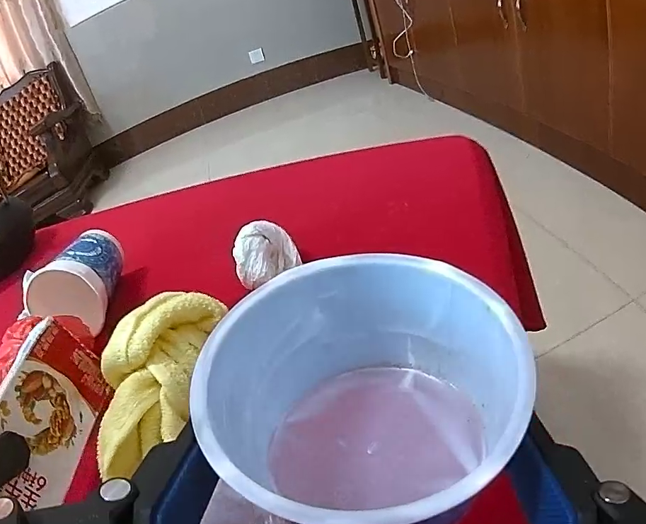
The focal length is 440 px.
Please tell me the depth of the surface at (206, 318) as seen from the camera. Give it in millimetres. Roughly 202 mm.
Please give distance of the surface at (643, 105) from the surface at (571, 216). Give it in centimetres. Approximately 34.2 cm.
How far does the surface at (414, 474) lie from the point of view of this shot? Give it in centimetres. Estimated at 10.6 cm.
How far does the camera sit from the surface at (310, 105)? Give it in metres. Estimated at 2.249 m.
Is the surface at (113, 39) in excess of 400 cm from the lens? No.
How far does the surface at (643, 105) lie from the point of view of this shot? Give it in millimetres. 741 mm from the camera.
